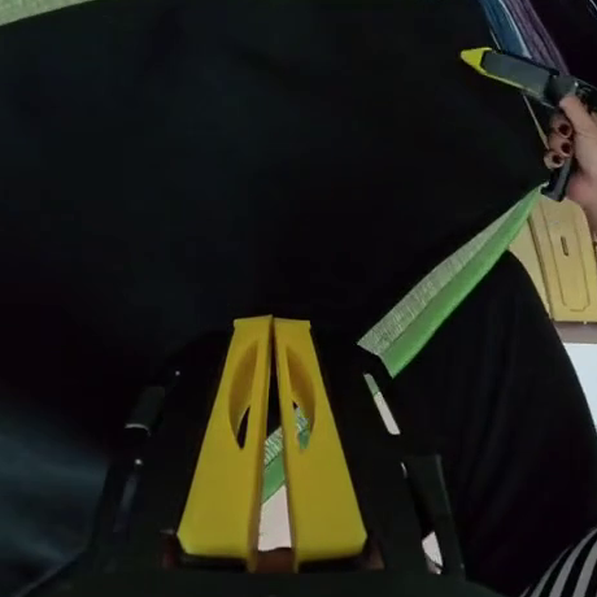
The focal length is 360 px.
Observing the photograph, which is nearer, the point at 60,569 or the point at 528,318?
the point at 60,569

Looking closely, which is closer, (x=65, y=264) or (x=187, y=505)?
(x=187, y=505)

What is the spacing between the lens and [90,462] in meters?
0.14

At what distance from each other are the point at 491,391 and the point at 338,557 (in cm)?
36.1

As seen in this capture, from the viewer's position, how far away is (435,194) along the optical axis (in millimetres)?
304

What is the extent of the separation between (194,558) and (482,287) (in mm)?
395

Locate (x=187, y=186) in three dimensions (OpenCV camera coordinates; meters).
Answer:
(-0.057, -0.060, 0.182)

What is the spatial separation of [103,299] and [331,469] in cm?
13.5

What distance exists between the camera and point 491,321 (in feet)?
1.21

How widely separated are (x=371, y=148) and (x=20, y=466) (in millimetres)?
298

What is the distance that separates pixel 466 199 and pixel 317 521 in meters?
0.34

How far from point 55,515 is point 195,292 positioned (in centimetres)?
13.4

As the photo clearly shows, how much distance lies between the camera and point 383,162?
0.27 m

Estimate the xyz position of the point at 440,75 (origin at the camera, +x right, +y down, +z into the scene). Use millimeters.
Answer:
(152, -238, 335)

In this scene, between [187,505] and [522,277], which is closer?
[187,505]

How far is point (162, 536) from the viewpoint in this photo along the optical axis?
5.6 centimetres

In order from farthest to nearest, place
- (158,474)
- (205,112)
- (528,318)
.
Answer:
1. (528,318)
2. (205,112)
3. (158,474)

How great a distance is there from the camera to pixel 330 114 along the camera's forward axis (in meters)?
0.24

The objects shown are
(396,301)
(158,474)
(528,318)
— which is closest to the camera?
(158,474)

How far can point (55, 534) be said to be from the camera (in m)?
0.13

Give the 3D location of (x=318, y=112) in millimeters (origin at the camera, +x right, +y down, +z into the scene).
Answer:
(15, -129, 237)

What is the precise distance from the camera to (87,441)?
143 millimetres

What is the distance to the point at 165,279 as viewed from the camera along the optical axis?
0.17 m
